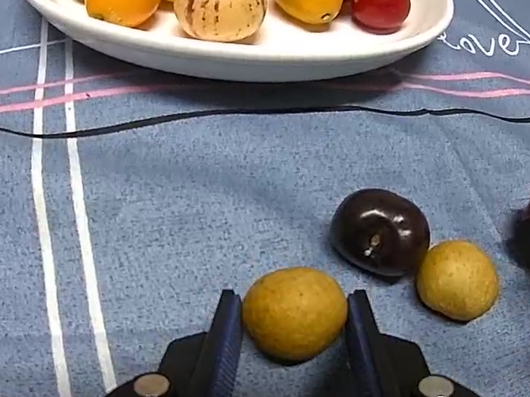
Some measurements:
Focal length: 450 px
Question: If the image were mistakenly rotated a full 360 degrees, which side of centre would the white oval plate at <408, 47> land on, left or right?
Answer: right

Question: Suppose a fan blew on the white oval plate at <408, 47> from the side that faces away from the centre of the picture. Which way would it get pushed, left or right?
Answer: left

